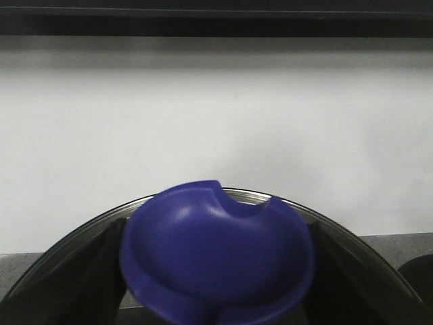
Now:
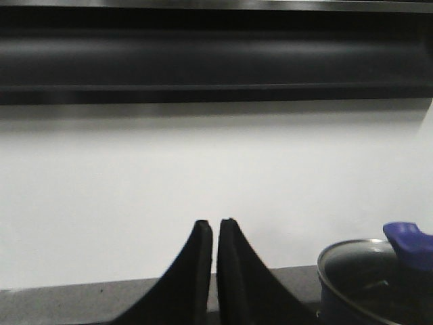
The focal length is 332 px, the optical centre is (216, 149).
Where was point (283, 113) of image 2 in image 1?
[335, 52]
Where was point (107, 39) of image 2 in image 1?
out of view
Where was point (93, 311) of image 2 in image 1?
hidden
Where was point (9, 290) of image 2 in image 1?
out of view
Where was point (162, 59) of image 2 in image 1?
out of view
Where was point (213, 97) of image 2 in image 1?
[242, 30]
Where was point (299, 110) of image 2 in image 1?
[359, 49]
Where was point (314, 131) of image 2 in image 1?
[375, 78]
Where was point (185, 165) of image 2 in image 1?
[197, 119]
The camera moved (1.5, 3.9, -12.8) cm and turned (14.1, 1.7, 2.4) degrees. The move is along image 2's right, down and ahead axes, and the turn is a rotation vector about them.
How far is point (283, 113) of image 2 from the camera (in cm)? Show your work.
Match in image 1: (335, 52)
Lens distortion: small
Corrected for the turn = (335, 52) rotated by (-14.1, -1.7, -2.4) degrees = (317, 132)
Disparity in x = 317 - 283 = 34 px
Pixels from centre = 317 - 216 = 101 px
Depth = (focal length * move right - pixels from centre * move ahead) / disparity = (332 * 1.5 - 101 * (-12.8)) / 34 = (498 - (-1292.8)) / 34 = 1790.8 / 34 = 52.7 cm
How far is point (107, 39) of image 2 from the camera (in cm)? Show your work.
Match in image 1: out of view, so can't triangulate
Depth by eye ≈ 42.9 cm
